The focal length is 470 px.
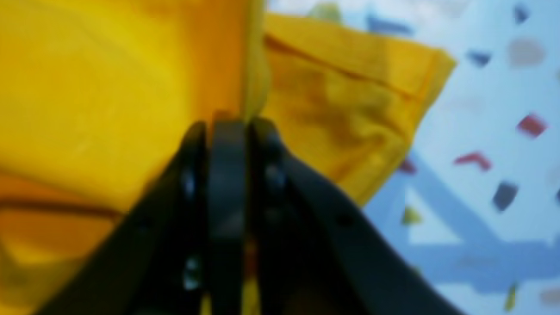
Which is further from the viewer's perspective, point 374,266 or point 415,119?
point 415,119

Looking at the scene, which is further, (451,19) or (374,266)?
(451,19)

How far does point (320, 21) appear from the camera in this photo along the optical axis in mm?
146

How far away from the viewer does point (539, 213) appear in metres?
0.163

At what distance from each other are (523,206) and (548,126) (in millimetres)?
28

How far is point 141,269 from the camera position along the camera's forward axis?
70mm

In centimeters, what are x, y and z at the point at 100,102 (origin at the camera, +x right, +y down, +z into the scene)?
(-4.8, -1.5, 12.3)

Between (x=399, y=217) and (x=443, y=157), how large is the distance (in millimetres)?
24

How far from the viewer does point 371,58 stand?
14.2 centimetres

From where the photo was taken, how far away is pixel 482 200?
0.525 feet

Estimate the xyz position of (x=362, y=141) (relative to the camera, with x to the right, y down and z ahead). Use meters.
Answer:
(0.023, -0.004, 0.135)

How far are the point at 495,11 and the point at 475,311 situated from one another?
98mm

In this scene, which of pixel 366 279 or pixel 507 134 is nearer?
pixel 366 279

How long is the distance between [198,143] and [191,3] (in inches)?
1.87

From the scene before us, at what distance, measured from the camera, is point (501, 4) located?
0.159m

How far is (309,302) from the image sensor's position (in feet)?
0.273

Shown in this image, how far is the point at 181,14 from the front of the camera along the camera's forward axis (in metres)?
0.129

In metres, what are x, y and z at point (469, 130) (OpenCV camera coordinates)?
(0.061, -0.009, 0.159)

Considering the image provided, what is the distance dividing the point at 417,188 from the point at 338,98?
4.4 centimetres

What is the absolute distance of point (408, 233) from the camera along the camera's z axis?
15.6 centimetres

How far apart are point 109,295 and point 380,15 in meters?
0.123
